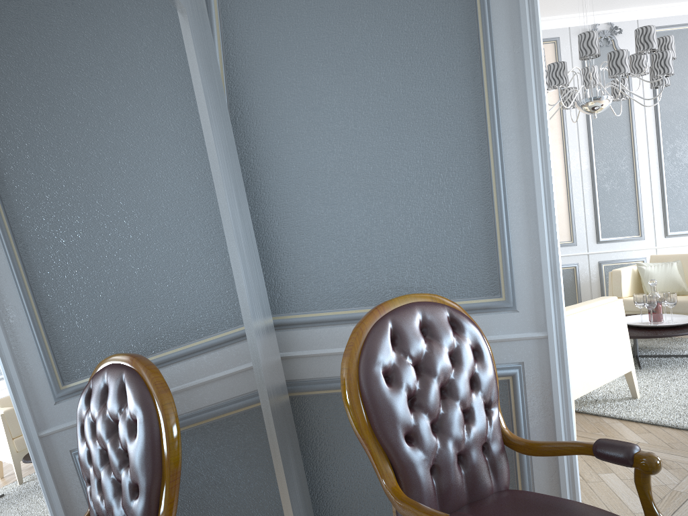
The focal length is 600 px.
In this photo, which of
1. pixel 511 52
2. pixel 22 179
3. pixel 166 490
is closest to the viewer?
pixel 22 179

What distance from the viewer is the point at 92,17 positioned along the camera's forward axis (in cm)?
89

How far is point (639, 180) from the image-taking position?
5.23 m

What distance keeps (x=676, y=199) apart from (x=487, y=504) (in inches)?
186

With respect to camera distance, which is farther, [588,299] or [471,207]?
[588,299]

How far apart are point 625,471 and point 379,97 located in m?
1.72

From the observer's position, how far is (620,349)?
10.0 feet

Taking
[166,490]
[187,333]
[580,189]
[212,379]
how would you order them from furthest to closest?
[580,189]
[212,379]
[187,333]
[166,490]

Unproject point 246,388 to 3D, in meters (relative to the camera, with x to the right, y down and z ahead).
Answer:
(-0.21, 0.31, 1.31)

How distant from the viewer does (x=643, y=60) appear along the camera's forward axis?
13.2 ft

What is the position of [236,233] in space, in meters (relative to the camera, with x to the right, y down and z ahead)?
(-0.27, -0.03, 1.47)

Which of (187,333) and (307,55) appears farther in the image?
(307,55)

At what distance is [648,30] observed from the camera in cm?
345

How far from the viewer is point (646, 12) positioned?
519cm

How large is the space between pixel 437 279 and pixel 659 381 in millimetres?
2379

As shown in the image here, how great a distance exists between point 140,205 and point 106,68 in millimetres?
211

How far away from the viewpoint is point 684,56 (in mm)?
5195

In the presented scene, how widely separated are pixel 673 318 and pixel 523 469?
2.90m

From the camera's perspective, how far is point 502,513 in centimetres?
136

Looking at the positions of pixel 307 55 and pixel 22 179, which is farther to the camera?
pixel 307 55

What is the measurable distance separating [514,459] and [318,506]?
0.59 metres

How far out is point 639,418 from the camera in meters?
2.83

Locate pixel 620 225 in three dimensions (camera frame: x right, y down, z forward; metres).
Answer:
(2.44, -0.20, 5.26)
